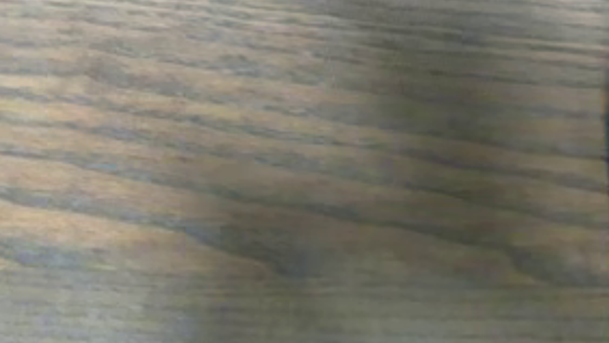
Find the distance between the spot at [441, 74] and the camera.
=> 25.5 cm
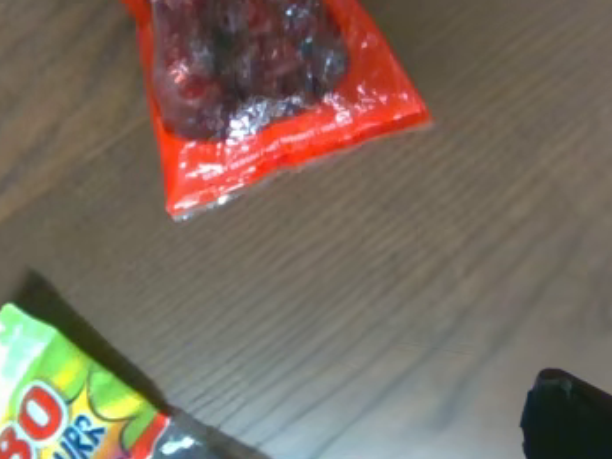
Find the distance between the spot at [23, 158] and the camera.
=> 25.1 cm
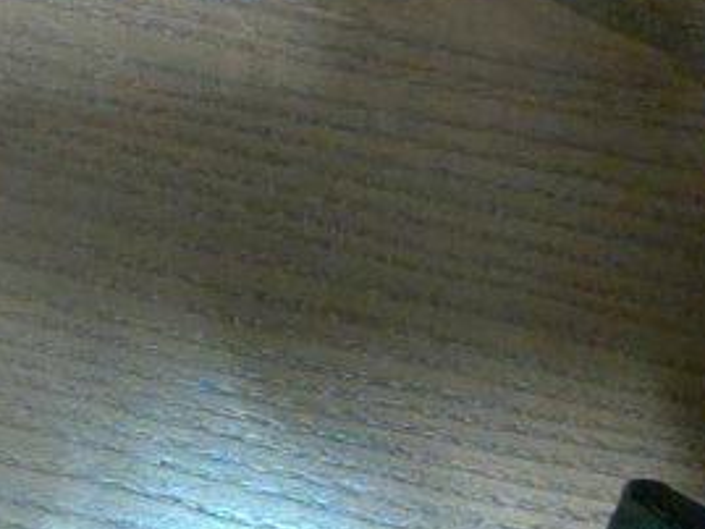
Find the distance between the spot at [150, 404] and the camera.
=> 12.9 cm
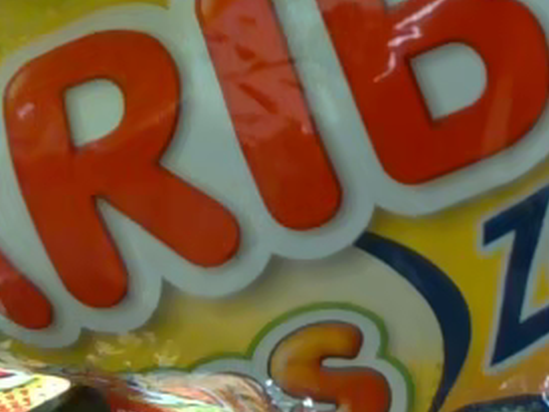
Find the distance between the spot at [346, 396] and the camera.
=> 6.4 cm
